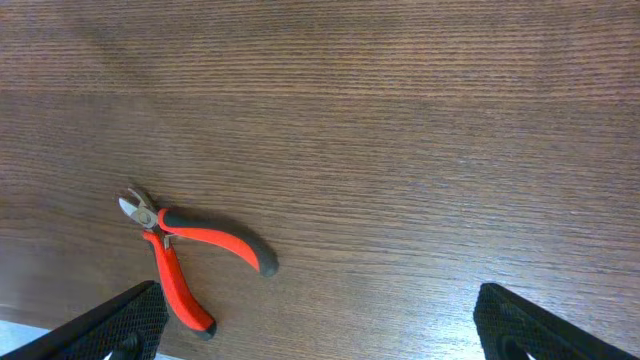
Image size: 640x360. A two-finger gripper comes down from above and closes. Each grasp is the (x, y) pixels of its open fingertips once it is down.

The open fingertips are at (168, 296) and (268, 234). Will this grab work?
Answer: Yes

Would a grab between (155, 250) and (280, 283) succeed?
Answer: No

